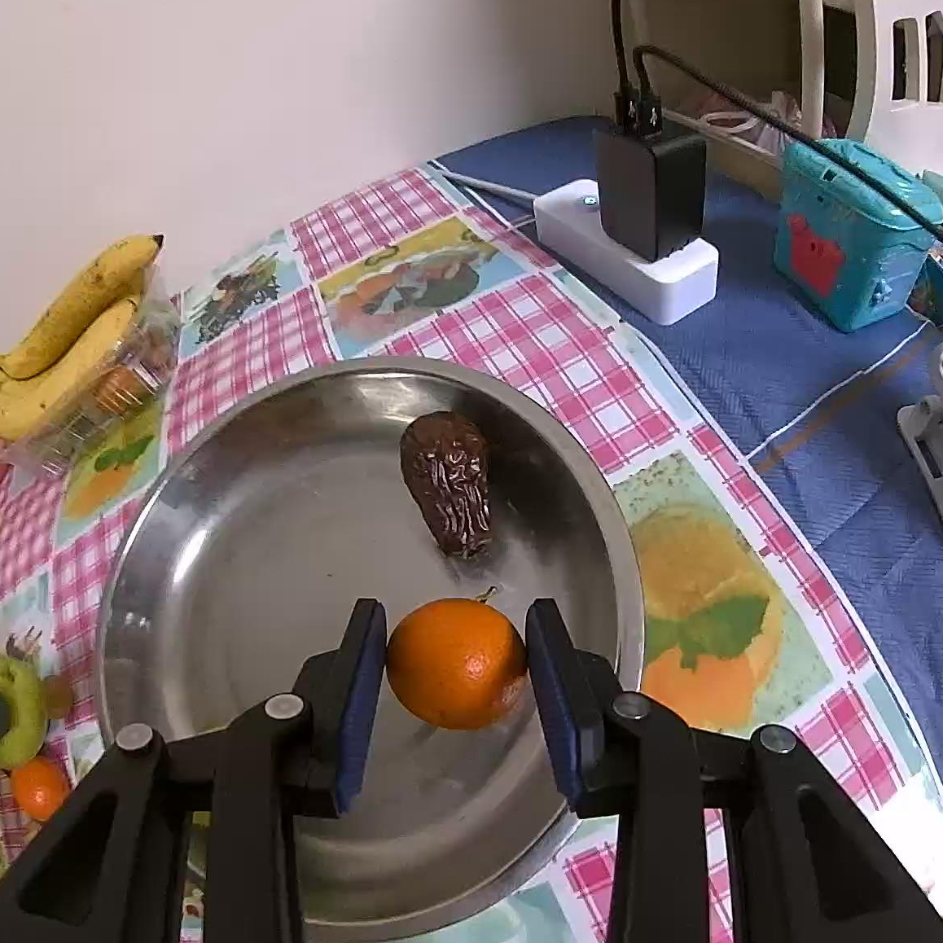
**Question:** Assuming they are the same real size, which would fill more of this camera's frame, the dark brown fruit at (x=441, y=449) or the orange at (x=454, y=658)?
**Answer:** the orange

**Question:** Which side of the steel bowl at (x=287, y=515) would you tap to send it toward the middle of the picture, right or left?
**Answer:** left

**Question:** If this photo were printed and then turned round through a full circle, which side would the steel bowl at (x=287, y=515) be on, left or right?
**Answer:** left

